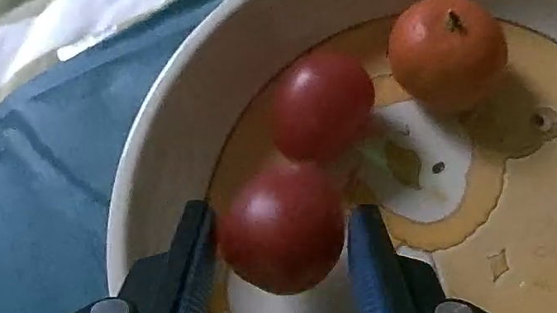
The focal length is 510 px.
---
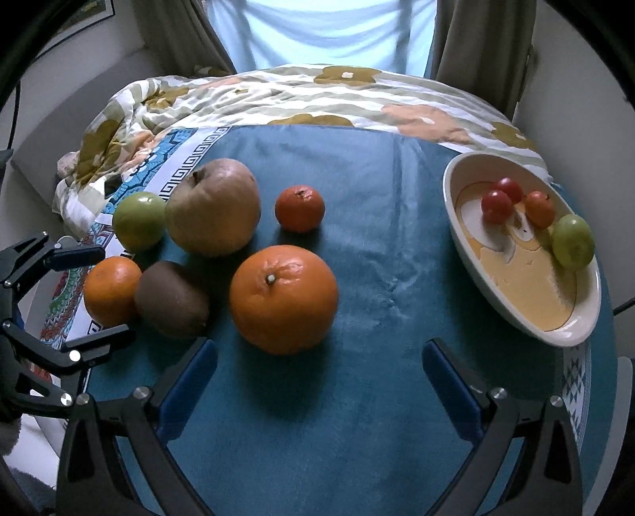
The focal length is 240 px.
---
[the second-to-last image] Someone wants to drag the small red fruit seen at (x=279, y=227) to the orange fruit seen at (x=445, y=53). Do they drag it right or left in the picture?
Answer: right
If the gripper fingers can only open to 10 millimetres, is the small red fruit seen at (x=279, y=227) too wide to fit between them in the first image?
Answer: Yes
